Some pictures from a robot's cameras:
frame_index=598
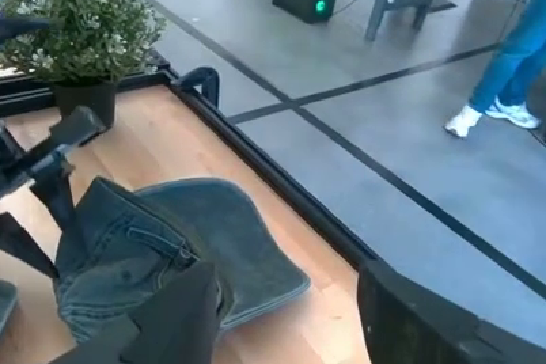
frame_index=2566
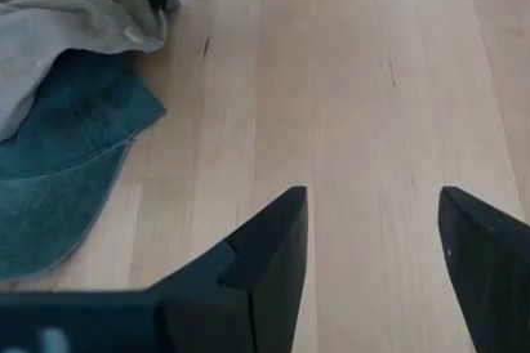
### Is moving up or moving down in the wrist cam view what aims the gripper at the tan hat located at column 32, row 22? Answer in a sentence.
Shift up.

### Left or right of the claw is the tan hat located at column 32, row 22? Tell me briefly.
Left.

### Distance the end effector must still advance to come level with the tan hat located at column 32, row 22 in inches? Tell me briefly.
About 8.6 in.

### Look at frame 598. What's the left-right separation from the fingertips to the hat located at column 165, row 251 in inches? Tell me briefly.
Something like 3.4 in left.

